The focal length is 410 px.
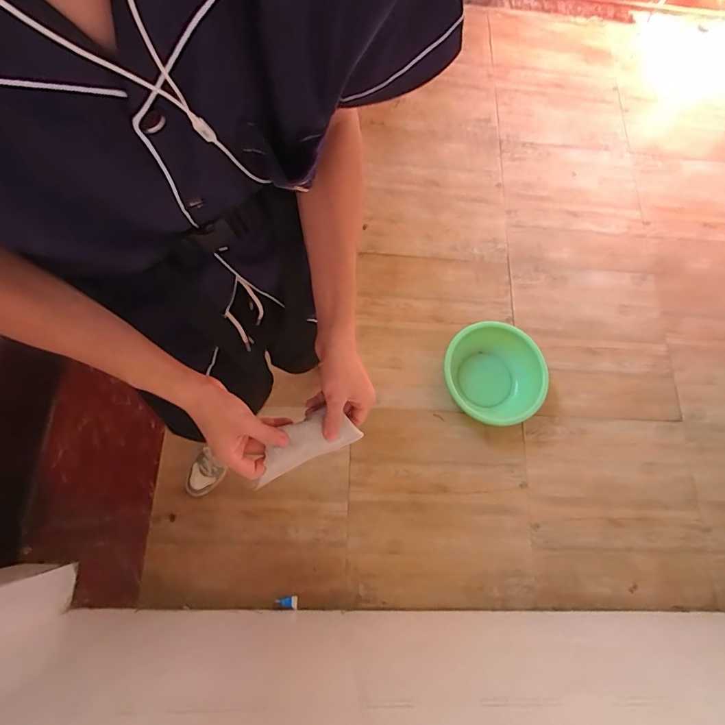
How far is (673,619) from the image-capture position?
118.4 centimetres

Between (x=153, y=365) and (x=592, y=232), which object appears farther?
(x=592, y=232)

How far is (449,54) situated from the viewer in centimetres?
32.6

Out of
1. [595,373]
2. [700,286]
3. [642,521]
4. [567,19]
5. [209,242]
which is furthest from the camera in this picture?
[567,19]

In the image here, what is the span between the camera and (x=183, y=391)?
0.432 m

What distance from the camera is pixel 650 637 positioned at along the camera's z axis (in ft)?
3.813

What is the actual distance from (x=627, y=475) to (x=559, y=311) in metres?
0.600

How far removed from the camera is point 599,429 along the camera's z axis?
136.2 centimetres

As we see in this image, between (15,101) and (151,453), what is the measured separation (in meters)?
1.217

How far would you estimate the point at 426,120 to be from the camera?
5.429 ft

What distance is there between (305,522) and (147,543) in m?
0.448

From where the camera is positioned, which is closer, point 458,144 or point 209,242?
point 209,242

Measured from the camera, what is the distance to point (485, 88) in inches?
67.32

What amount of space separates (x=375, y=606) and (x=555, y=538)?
1.952 feet

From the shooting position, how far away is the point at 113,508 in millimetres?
1171

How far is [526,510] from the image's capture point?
1.304 metres

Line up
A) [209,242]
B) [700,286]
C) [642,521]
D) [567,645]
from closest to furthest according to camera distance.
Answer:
[209,242], [567,645], [642,521], [700,286]

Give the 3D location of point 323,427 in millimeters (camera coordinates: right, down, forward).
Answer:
(-47, 79, 503)

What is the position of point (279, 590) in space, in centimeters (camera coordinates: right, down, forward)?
(-23.4, 64.6, 116.5)

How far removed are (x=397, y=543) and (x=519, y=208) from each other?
1.302 metres

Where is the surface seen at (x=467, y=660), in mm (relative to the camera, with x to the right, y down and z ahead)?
(281, 803, 1105)

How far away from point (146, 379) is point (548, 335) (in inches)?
54.17

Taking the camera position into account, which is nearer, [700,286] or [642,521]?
[642,521]
